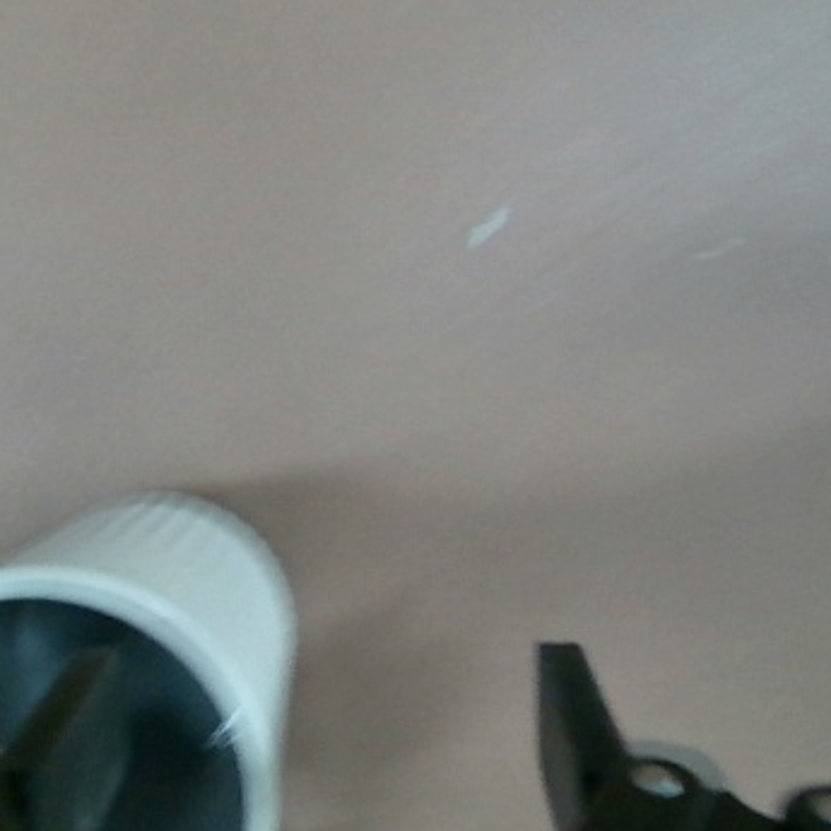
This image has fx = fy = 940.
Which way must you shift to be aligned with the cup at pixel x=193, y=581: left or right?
left
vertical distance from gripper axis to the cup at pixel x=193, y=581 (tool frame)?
0.004 m up
